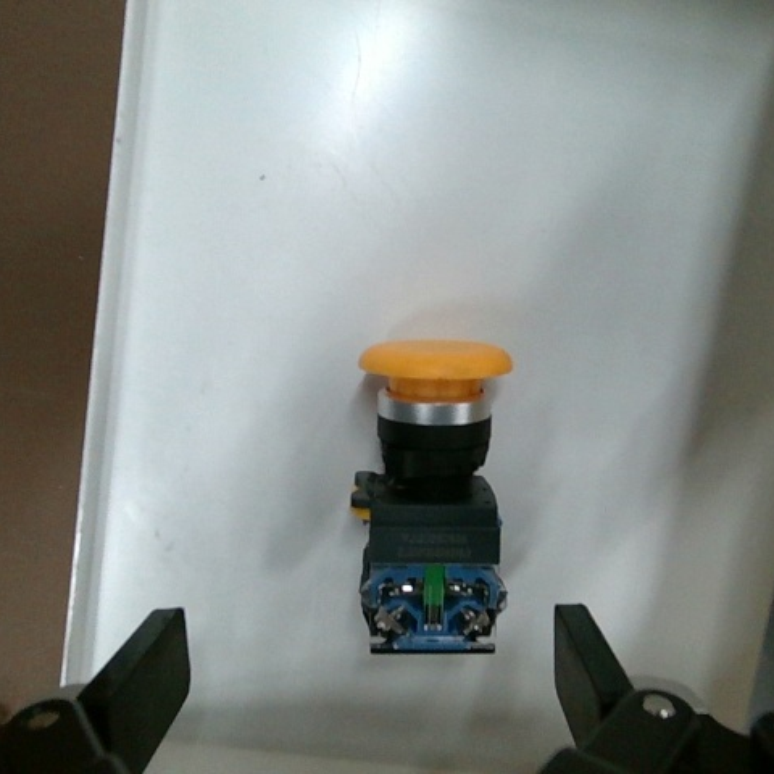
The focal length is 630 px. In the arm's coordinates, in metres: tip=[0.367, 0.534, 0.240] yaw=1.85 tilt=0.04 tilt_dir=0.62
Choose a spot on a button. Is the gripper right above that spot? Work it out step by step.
Button: at (432, 513)
Spot straight below the gripper: (370, 616)
Error right in the image ≈ 0.016 m
Error up in the image ≈ 0.031 m
Image right, in the arm's axes = (cos(yaw), sin(yaw)) = (cos(1.85), sin(1.85)) = (-0.276, 0.961)
Image up, in the arm's axes = (-sin(yaw), cos(yaw)) = (-0.961, -0.276)
Move = error right · image right + error up · image up = 0.016 · (-0.276, 0.961) + 0.031 · (-0.961, -0.276) = (-0.034, 0.007) m
Target = tip + move = (0.367, 0.534) + (-0.034, 0.007) = (0.333, 0.541) m
Length of the move = √((-0.034)² + 0.007²) = 0.035 m
Lined up (within 0.02 m)? 0.035 ≥ 0.02, so no
